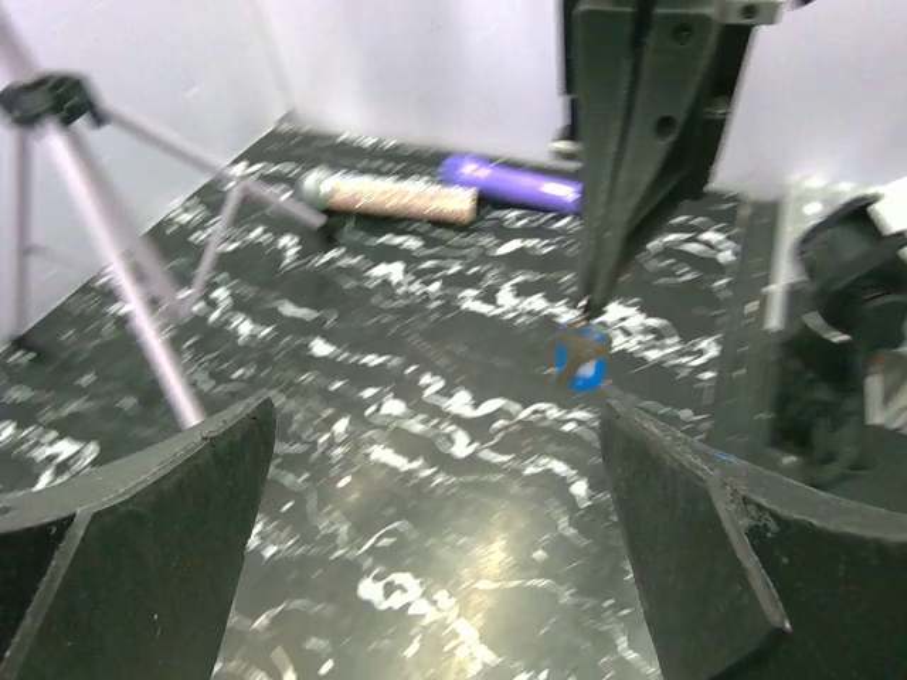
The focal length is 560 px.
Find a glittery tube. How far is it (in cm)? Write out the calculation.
Location: (335, 190)
Opposite edges: (299, 184), (476, 209)
Size in pixels = √((476 - 299)² + (209 - 184)²) = 179 px
True size ≈ 22.4 cm
Distance = focal length · true size / size in pixels = 560 · 22.4 / 179 = 70.1 cm
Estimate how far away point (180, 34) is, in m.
0.71
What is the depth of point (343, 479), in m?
0.46
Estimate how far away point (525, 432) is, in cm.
47.0
